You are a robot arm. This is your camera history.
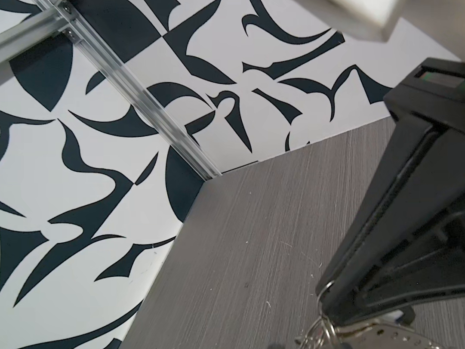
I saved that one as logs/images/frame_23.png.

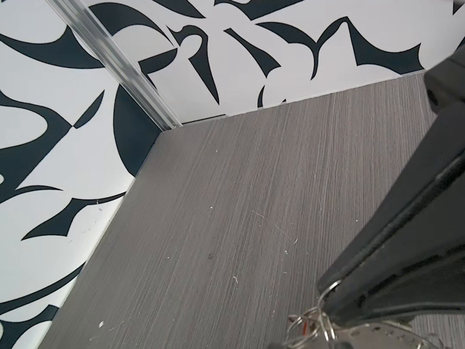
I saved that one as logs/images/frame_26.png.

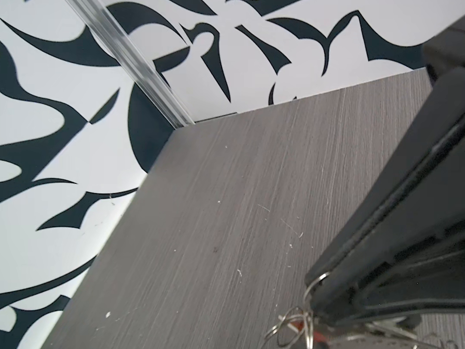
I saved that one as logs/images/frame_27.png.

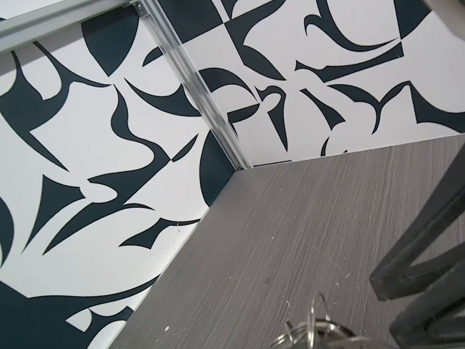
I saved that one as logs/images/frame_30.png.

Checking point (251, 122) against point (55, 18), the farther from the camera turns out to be point (251, 122).
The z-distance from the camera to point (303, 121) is 27.2 in.
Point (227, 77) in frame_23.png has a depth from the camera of 26.5 in.
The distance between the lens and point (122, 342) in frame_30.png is 20.1 in.
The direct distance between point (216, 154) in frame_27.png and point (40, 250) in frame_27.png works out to 12.4 in.
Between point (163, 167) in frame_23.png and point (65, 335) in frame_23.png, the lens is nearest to point (65, 335) in frame_23.png.
